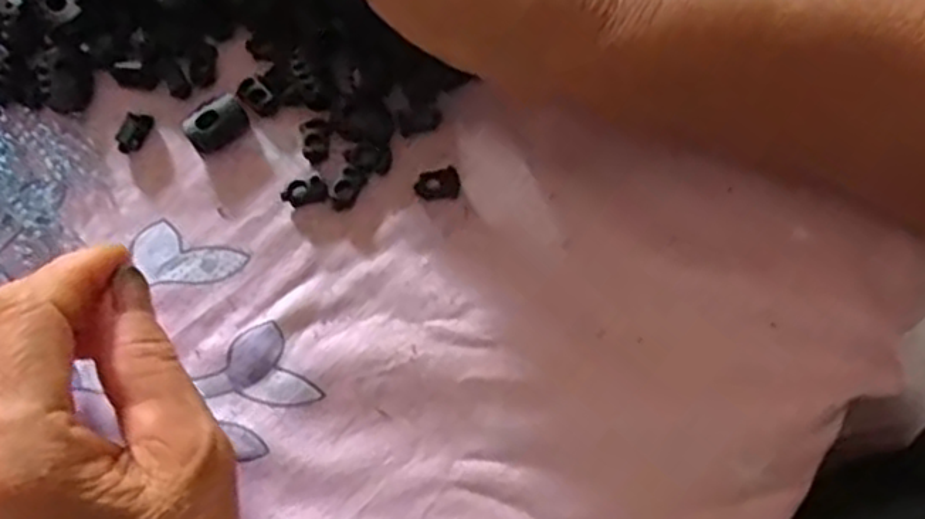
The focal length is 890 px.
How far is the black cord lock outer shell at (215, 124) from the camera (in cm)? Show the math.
Opposite edges: (186, 137), (241, 104)
Actual size ~ 2.3 cm
Apparent size = sqrt((241 - 186)**2 + (137 - 104)**2) = 64 px
Distance = focal length * actual size / apparent size = 890 * 2.3 / 64 = 32.0 cm
